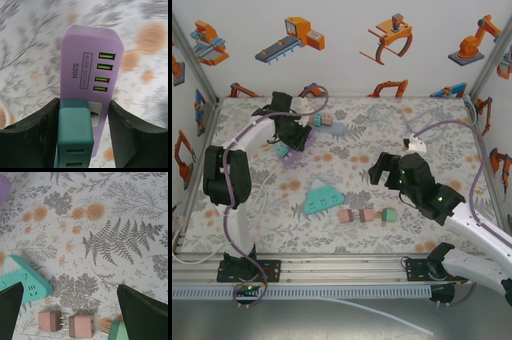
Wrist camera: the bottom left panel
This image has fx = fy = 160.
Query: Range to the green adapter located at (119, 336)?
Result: 268 millimeters
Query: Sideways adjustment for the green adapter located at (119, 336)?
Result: right 84 millimeters
